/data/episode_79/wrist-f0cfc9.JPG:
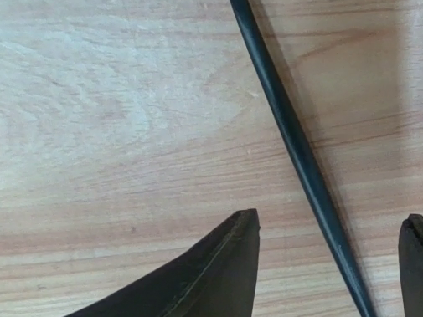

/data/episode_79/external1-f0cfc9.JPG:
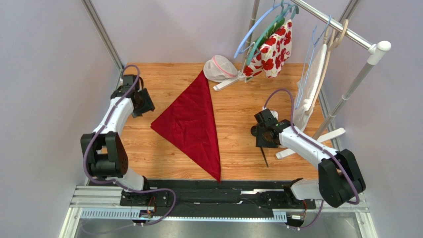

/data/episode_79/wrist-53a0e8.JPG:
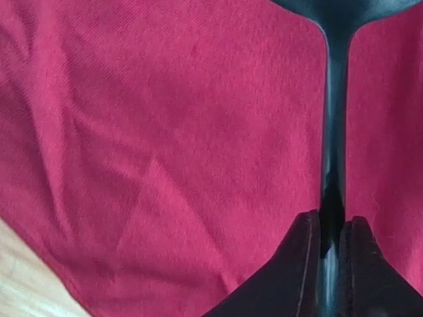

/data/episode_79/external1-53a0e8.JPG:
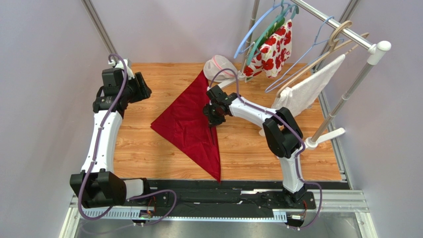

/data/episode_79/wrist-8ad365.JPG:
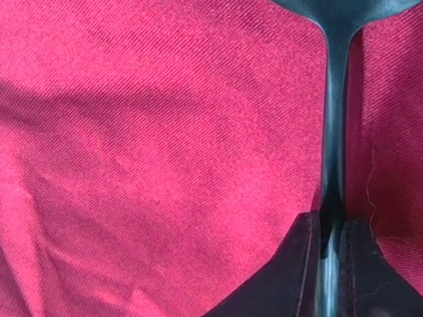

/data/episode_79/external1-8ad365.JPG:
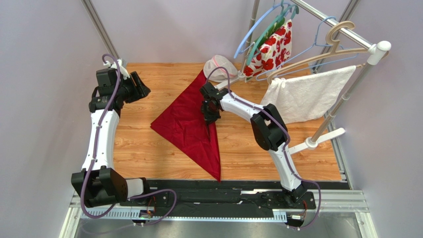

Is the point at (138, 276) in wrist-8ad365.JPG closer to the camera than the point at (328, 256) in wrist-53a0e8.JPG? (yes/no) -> No.
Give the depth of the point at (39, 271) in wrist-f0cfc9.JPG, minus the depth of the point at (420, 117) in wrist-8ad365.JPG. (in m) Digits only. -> 0.096
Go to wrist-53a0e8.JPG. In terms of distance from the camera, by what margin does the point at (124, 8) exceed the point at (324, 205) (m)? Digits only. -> 0.053
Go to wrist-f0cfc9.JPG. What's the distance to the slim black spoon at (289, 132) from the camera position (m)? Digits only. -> 0.171
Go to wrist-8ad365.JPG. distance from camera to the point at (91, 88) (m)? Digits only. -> 0.161
